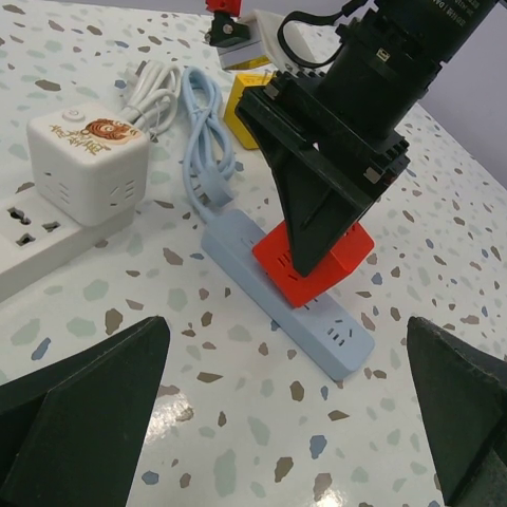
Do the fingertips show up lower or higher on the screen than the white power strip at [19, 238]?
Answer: Lower.
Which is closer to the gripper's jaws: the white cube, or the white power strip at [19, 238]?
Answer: The white cube.
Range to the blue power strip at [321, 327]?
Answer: 334 millimetres.
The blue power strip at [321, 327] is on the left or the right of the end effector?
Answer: Right.
